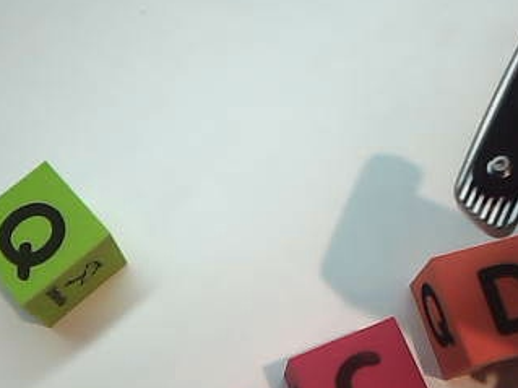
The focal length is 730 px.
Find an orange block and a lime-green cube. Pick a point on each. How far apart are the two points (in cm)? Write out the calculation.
Orange block: at (484, 297), depth ≈ 32.7 cm
Lime-green cube: at (49, 249), depth ≈ 34.0 cm
Offset in the image plane ≈ 19.7 cm
Depth offset = 34.0 - 32.7 = 1.3 cm
Total distance = sqrt(offset in the image plane^2 + depth offset^2) = sqrt(19.7^2 + 1.3^2) = 19.7 cm
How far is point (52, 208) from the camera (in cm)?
34.5
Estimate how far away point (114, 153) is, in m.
0.410
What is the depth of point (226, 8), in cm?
43.8
